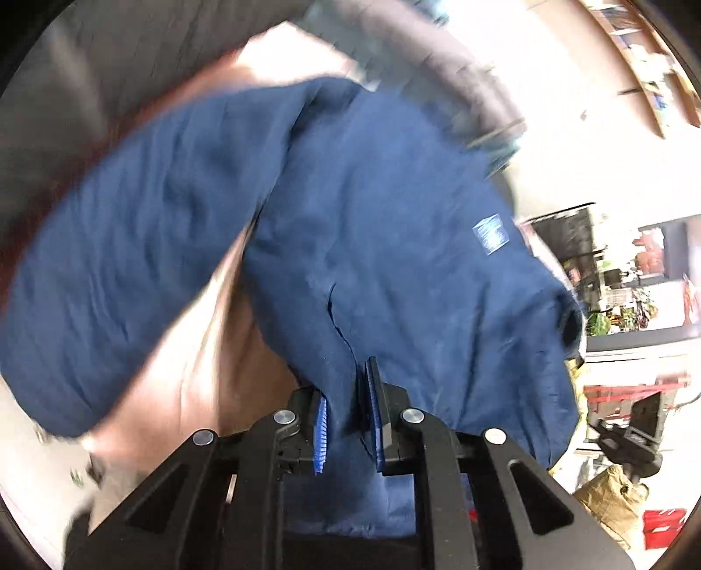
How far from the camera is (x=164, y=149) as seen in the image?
143 mm

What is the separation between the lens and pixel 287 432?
67mm

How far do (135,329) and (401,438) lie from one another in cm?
17.1

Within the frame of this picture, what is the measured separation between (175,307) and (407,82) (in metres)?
0.865

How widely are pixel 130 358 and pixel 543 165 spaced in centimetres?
161.4

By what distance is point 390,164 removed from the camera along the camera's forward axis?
0.209 metres

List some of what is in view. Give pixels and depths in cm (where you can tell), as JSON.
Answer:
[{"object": "sleeve", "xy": [131, 262], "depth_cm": 13.6}, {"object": "blue jacket", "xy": [394, 245]}]

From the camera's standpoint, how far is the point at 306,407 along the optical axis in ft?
0.265

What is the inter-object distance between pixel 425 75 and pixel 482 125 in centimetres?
22.5

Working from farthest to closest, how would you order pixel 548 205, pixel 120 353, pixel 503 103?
pixel 548 205 > pixel 503 103 > pixel 120 353

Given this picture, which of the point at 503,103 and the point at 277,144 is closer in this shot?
the point at 277,144

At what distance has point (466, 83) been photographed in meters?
0.553

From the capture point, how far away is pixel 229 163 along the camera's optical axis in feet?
0.531

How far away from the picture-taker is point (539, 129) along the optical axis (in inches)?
35.40

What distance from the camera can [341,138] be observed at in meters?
0.190

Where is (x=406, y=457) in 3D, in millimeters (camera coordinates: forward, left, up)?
(61, -15, -43)

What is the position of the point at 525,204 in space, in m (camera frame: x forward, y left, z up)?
(1.234, -0.995, 0.501)

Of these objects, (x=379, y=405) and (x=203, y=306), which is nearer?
(x=379, y=405)
